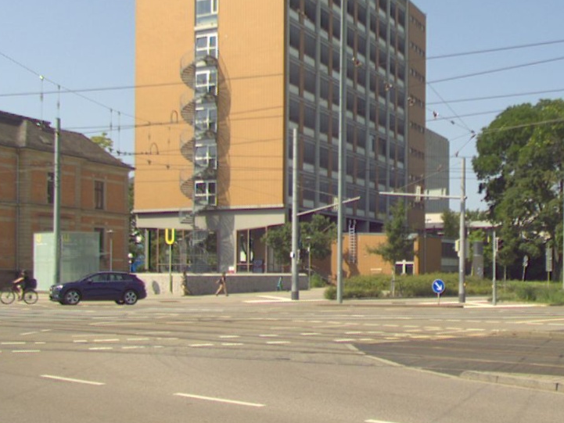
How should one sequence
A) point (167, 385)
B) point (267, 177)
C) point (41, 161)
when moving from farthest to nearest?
point (267, 177), point (41, 161), point (167, 385)

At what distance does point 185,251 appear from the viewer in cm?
7594

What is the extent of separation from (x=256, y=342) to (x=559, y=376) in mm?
7880

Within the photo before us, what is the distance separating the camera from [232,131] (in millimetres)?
77855

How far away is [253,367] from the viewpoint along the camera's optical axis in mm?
12987

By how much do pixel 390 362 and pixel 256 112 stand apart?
64.4 metres

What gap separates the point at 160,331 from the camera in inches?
861

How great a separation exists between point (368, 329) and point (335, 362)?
27.4ft

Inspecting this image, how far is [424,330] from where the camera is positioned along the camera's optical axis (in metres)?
21.6

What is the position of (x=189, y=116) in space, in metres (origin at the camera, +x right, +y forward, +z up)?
(-8.93, 78.00, 9.02)

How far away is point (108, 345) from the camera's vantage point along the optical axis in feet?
57.1

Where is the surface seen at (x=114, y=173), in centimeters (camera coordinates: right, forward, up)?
(-1508, 7227, 327)

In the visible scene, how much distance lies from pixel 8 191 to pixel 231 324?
4189cm

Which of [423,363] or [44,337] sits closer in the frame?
[423,363]

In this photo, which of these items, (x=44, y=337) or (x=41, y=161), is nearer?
(x=44, y=337)

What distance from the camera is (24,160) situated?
62217 millimetres

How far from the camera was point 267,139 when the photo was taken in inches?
2994

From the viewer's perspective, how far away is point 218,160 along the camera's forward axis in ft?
258

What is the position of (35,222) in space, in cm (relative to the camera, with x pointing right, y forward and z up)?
(-1934, 6293, -93)

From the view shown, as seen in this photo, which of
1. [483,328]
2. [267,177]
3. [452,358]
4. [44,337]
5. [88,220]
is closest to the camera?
[452,358]

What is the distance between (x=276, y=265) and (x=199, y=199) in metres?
12.1

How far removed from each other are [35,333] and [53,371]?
28.8ft
